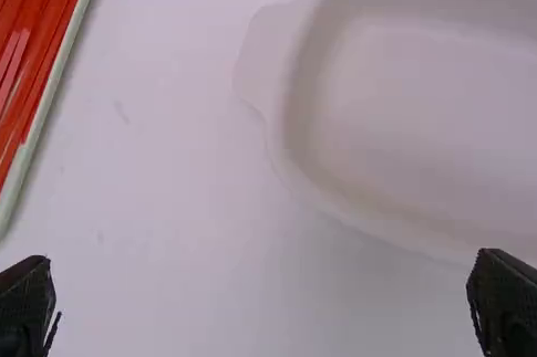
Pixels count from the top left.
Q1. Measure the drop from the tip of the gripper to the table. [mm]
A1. The drop is 159 millimeters.

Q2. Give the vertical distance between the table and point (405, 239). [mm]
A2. Its height is 40 millimeters.

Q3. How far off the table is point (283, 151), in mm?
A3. Its height is 43 millimeters.

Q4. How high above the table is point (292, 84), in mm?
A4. It's 36 millimeters up.

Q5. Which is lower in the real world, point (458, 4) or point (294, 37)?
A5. Point (458, 4) is lower.

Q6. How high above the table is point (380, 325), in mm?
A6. It's 0 millimeters up.

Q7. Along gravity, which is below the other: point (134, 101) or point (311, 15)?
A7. Point (134, 101) is lower.

